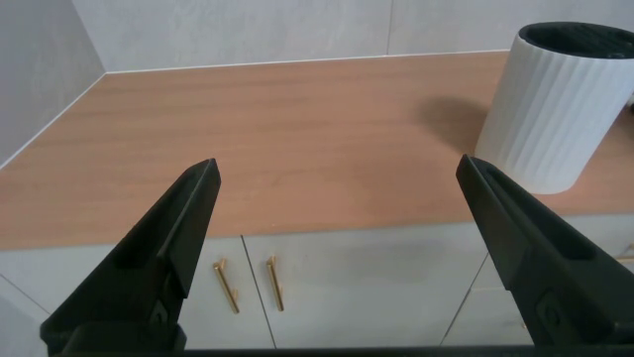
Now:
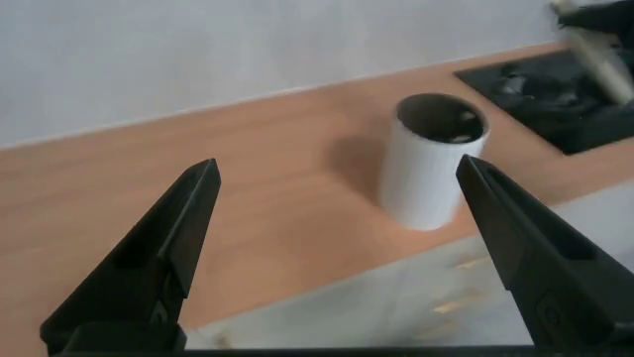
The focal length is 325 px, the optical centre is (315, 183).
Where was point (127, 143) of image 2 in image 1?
[221, 82]
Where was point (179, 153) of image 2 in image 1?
[266, 93]
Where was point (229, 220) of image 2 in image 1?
[303, 149]
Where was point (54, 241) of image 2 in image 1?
[140, 142]
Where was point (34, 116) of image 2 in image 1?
[150, 52]
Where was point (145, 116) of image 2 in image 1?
[241, 66]
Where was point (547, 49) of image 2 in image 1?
out of view
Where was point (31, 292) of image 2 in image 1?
[110, 176]
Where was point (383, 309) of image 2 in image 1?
[458, 309]
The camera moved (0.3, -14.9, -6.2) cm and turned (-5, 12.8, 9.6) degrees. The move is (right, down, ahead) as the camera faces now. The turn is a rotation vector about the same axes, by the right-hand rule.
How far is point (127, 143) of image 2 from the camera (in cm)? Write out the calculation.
In image 1: (221, 82)
Lens distortion: small
With the camera's turn undone = (221, 82) rotated by (5, -12.8, -9.6) degrees = (110, 64)
Disparity in y = 64 − 143 = -79 px
Pixels from centre = 64 − 183 = -119 px
Depth = (focal length × move down − pixels from centre × move ahead) ÷ disparity = (325 × (-14.9) − (-119) × (-6.2)) ÷ (-79) = (-4842.5 − 737.8) ÷ (-79) = -5580.3 ÷ (-79) = 70.6 cm
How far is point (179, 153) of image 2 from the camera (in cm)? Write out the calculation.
In image 1: (266, 93)
Lens distortion: small
With the camera's turn undone = (266, 93) rotated by (5, -12.8, -9.6) degrees = (167, 71)
Disparity in y = 71 − 153 = -82 px
Pixels from centre = 71 − 183 = -112 px
Depth = (focal length × move down − pixels from centre × move ahead) ÷ disparity = (325 × (-14.9) − (-112) × (-6.2)) ÷ (-82) = (-4842.5 − 694.4) ÷ (-82) = -5536.9 ÷ (-82) = 67.5 cm
